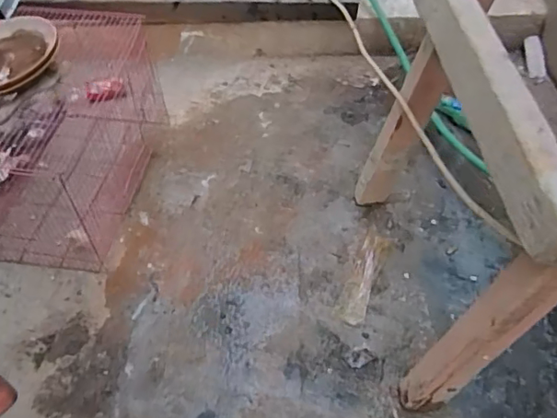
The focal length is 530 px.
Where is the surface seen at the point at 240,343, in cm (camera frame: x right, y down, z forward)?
(-7.2, 25.8, 101.3)

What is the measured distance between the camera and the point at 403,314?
3.430 feet

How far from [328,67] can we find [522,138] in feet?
3.145

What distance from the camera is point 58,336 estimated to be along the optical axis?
1.023 m

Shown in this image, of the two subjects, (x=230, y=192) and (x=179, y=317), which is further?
(x=230, y=192)

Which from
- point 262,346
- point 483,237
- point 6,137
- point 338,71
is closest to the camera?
point 262,346

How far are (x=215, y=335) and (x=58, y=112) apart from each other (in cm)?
74.1

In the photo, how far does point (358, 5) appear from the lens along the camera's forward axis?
141.5 cm

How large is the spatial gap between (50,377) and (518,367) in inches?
33.72

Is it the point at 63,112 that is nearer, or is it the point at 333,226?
the point at 333,226

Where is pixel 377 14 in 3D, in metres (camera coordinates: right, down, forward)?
(0.262, -0.519, 1.421)

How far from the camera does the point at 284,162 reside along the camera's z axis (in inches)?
50.53

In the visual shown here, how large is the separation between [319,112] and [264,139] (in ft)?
0.530

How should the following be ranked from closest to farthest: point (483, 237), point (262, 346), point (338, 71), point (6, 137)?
point (262, 346)
point (483, 237)
point (6, 137)
point (338, 71)

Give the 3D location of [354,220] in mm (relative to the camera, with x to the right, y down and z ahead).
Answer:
(170, 26, 1185)

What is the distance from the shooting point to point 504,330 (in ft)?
2.320

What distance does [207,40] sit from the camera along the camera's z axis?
4.815 feet

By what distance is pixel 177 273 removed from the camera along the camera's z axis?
1107 mm

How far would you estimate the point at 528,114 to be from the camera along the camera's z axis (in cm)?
61.4

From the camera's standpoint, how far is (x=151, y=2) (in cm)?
137.3

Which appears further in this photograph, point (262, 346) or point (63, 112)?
point (63, 112)

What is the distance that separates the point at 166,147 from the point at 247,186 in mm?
239

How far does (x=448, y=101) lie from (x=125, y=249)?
2.837ft
